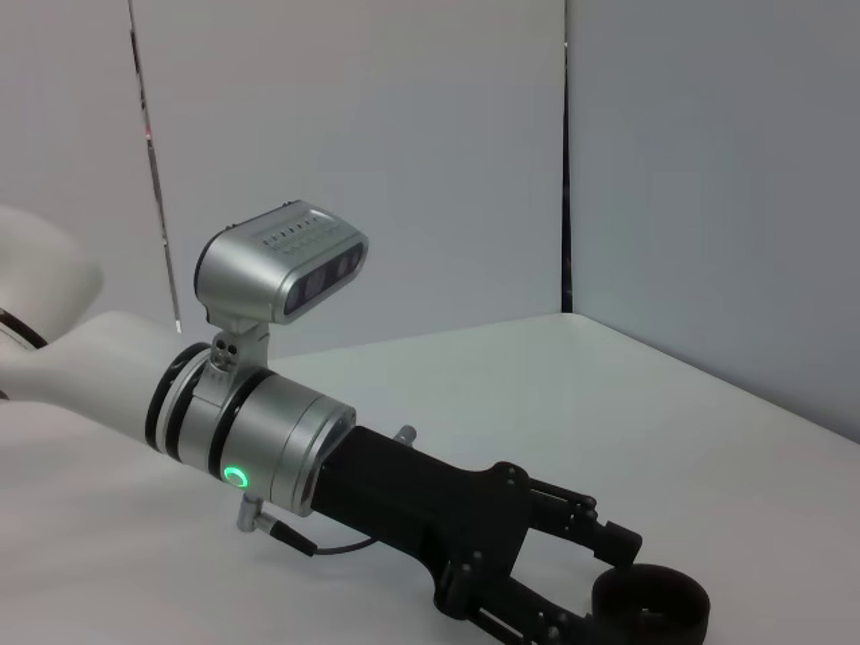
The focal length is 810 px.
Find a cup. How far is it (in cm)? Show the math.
Position in the image: (651, 608)
Opposite edges: (593, 604), (710, 604)
Span in the image = 710 - 593 = 117 px
True span ~ 5.3 cm
Depth = focal length * true span / span in the image = 810 * 5.3 / 117 = 36.7 cm
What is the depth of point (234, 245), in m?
0.346
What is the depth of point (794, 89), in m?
0.578
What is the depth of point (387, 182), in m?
0.784
